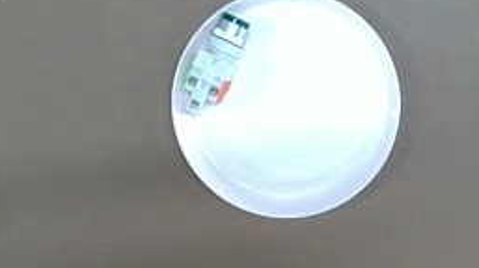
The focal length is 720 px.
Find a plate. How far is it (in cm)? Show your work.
Pixel: (299, 136)
Opposite edges: (172, 103), (399, 103)
Size in the image = 399 - 172 = 227 px
True size ≈ 18.3 cm
Depth = focal length * true size / size in the image = 720 * 18.3 / 227 = 58.0 cm
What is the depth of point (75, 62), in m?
0.595
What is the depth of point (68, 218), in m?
0.614
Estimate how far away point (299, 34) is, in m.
0.583
